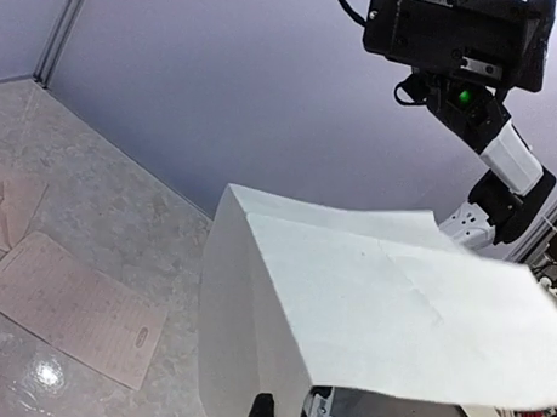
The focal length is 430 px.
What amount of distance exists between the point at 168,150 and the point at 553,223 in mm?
761

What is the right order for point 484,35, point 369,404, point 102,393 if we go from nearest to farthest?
1. point 484,35
2. point 102,393
3. point 369,404

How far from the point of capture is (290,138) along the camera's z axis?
0.769 meters

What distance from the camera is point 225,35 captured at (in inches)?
28.76

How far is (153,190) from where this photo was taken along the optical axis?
28.82 inches

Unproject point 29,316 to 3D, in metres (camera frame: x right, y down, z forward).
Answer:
(-0.267, 0.119, 0.399)

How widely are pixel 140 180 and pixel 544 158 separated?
72.8cm

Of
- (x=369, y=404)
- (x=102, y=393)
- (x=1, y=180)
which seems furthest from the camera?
(x=369, y=404)

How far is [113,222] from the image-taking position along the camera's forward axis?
1.982 feet

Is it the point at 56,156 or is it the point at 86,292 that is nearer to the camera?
the point at 86,292

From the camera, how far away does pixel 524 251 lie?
0.717 meters

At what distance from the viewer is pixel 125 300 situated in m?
0.506

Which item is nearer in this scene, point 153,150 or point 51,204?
point 51,204

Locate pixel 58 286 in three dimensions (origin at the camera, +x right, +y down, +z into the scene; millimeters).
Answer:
(-258, 93, 454)

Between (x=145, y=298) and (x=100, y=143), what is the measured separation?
359 mm

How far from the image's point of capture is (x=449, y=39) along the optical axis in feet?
0.864

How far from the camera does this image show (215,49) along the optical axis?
0.743m

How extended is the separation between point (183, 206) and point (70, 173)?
209mm

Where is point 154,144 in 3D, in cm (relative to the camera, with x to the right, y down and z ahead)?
(-25.0, -12.8, 83.7)

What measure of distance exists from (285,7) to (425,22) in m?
0.486

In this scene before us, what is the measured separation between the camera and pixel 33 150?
61.0 cm

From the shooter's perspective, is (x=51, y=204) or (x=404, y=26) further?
(x=51, y=204)

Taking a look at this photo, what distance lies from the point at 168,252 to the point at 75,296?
0.605 ft
